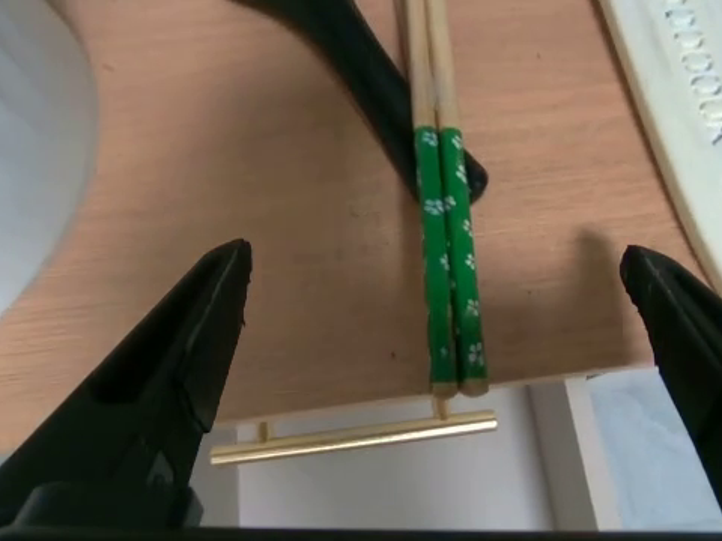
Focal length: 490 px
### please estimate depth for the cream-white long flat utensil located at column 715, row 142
approximately 0.147m

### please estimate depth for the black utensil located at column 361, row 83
approximately 0.167m

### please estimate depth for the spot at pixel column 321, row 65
approximately 0.181m

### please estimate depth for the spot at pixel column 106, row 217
approximately 0.180m

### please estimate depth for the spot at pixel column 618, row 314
approximately 0.144m

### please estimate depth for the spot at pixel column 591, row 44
approximately 0.170m

